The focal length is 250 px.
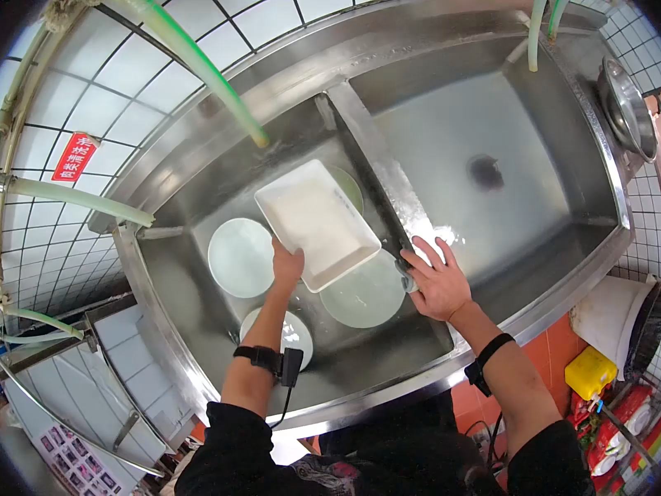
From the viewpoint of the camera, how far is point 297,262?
0.533 metres

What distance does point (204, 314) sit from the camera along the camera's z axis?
0.737 meters

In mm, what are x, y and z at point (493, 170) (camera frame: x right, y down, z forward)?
(499, -245, 641)

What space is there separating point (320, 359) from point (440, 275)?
0.479 metres

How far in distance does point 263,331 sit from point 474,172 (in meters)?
0.725

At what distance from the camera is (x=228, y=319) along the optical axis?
2.448 ft

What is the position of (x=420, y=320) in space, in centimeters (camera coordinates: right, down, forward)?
(24.9, 20.0, 65.2)

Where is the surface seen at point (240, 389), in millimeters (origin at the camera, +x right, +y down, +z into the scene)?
(-138, 213, 324)

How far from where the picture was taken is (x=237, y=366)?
1.175ft

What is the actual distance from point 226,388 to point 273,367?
0.090 meters

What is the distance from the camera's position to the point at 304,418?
50.7 cm

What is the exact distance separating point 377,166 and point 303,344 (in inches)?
22.19

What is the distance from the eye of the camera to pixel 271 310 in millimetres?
440

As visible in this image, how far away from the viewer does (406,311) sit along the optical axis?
2.216 ft

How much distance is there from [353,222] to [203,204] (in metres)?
0.475

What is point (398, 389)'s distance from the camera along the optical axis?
472 millimetres

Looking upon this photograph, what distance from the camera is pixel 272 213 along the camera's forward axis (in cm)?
65.8
